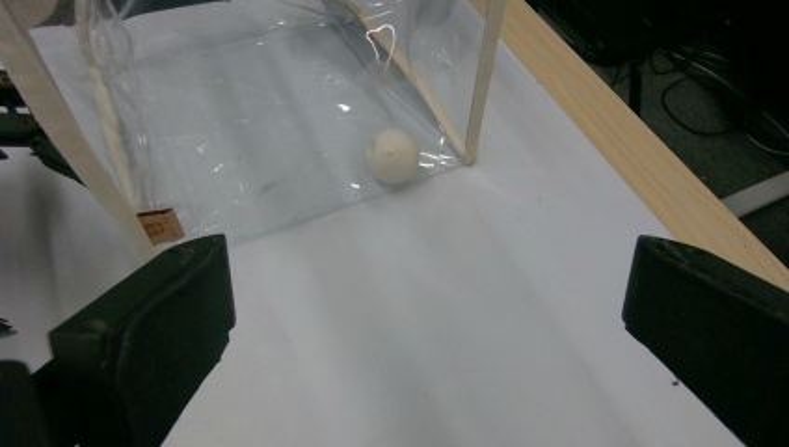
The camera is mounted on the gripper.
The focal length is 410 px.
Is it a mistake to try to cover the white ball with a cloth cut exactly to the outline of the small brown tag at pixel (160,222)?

Yes

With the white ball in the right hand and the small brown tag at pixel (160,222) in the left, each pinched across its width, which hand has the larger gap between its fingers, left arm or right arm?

Right arm

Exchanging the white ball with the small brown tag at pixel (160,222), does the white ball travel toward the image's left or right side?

Left

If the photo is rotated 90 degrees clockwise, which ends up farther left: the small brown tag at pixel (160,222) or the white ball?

The small brown tag

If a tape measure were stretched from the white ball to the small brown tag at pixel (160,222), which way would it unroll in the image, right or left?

Left

